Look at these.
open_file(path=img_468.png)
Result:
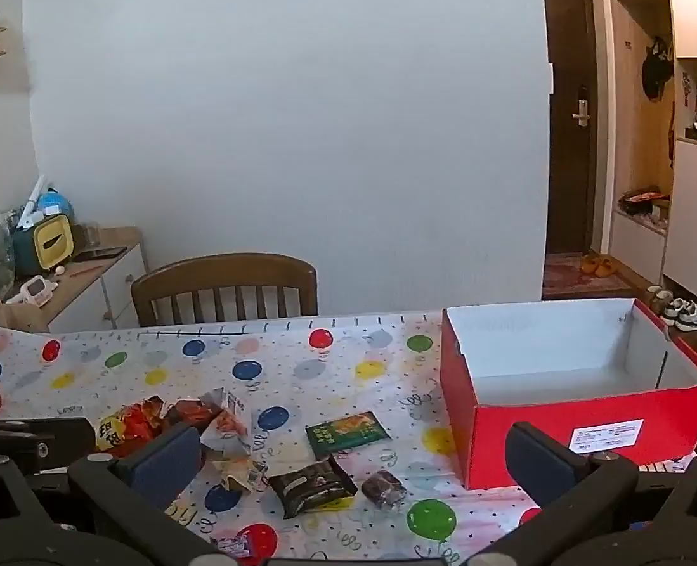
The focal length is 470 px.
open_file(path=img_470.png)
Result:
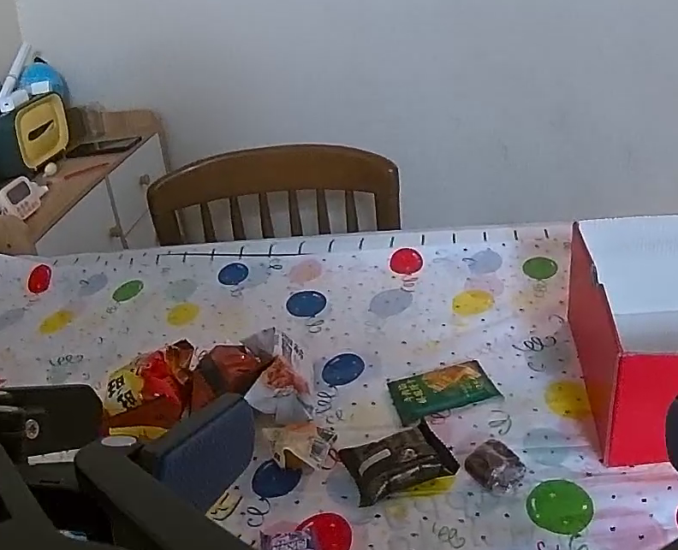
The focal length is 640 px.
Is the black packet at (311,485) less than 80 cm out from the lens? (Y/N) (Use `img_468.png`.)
Y.
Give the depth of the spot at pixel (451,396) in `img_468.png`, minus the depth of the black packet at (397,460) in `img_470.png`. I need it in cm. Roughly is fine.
8 cm.
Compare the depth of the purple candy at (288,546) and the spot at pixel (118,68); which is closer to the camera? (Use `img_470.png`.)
The purple candy at (288,546).
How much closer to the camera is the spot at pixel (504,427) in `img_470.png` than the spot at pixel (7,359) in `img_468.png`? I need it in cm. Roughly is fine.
21 cm.
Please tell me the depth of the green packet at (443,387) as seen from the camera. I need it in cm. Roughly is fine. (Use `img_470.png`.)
About 52 cm.
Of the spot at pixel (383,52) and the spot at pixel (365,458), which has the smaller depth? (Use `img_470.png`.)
The spot at pixel (365,458).
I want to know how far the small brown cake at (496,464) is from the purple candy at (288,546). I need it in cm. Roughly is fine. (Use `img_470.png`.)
About 15 cm.
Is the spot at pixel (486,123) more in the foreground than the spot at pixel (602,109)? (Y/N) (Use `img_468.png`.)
Y.
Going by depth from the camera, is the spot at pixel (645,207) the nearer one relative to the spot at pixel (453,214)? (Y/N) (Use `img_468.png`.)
N.
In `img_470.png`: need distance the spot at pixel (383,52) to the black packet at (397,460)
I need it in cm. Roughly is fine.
About 106 cm.
